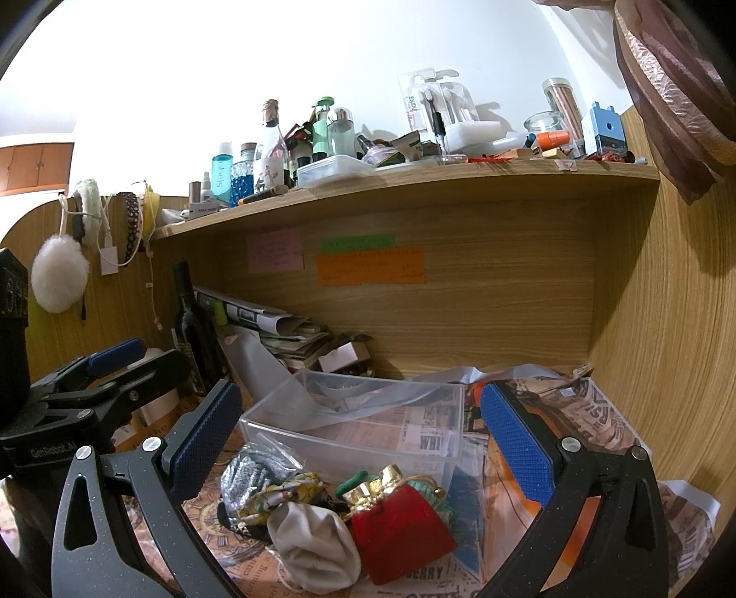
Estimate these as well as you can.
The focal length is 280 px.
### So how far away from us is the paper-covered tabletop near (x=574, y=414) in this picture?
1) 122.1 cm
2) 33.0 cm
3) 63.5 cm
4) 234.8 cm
2

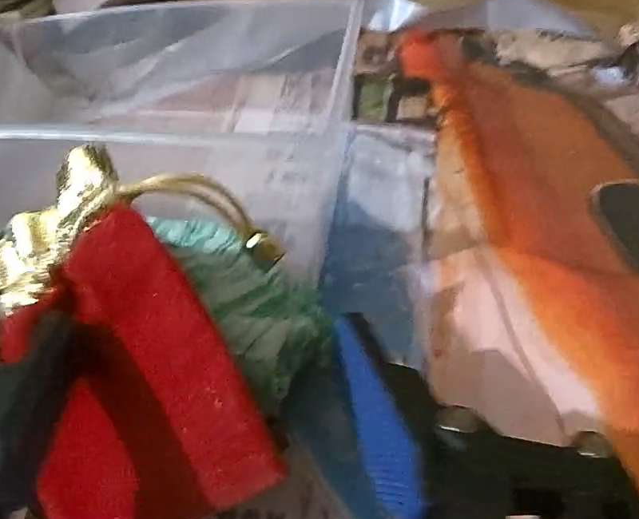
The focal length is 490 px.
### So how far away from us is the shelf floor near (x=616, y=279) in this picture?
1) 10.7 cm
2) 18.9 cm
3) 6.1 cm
2

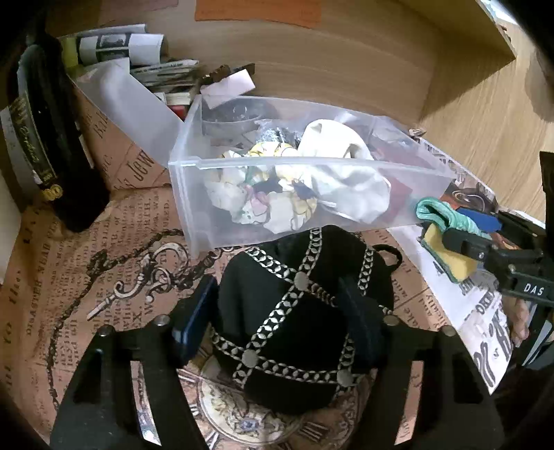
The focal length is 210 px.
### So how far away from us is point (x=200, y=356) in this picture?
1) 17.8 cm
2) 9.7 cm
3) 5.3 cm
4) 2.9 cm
2

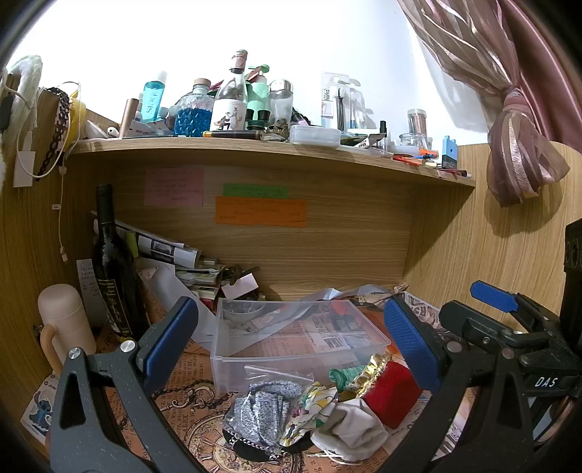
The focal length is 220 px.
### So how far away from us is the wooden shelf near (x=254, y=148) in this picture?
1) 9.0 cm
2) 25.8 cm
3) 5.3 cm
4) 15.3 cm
2

